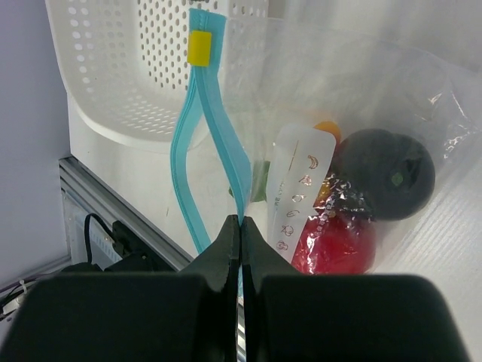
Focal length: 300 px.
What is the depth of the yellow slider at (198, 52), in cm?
11.5
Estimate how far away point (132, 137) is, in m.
0.273
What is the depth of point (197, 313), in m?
0.034
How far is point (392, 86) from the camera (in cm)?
20.8
